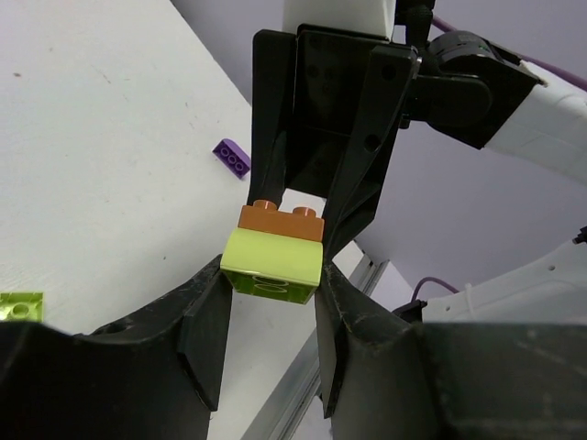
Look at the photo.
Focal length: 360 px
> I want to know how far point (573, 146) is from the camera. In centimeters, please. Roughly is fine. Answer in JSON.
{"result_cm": 26}
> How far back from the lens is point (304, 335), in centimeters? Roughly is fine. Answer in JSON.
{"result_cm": 52}
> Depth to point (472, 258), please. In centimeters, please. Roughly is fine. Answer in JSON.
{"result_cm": 71}
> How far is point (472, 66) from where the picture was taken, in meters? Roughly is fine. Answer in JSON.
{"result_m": 0.23}
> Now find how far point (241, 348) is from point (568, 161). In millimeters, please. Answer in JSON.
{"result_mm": 374}
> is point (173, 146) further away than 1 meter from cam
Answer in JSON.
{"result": false}
